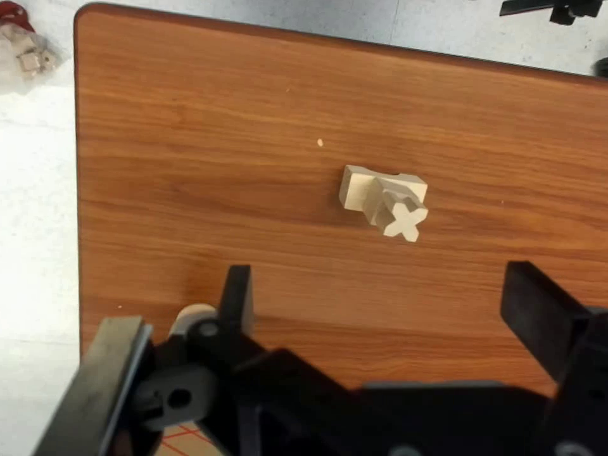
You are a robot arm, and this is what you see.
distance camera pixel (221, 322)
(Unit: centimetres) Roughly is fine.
12 cm

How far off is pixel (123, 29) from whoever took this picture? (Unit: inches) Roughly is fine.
13 in

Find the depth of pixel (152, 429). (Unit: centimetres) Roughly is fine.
11 cm

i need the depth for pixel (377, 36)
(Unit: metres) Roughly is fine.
1.06 m

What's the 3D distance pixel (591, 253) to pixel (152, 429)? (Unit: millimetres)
438 mm

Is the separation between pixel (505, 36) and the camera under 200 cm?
Yes

